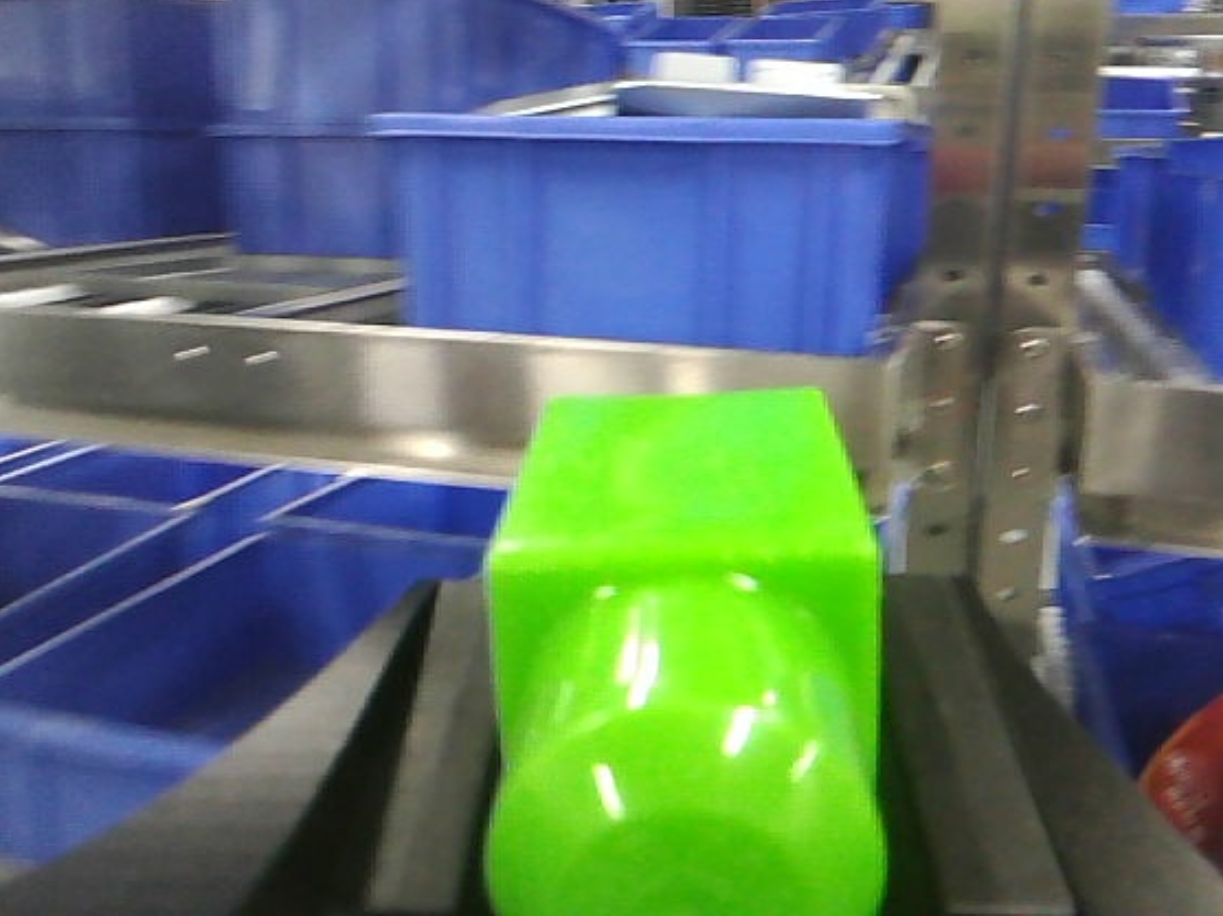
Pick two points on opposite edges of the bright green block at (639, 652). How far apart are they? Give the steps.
Physical size ≈ 3.2 cm
Endpoints: (492, 652), (881, 652)
Apparent size = 881 − 492 = 389 px
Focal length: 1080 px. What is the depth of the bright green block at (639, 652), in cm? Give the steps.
Distance from the camera = focal length × physical size / apparent size = 1080 × 3.2 / 389 = 8.9 cm
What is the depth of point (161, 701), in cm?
123.8
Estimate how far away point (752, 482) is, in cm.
9.8
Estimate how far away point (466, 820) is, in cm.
8.6
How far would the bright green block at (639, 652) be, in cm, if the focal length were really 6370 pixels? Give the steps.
Distance from the camera = focal length × physical size / apparent size = 6370 × 3.2 / 389 = 52.4 cm
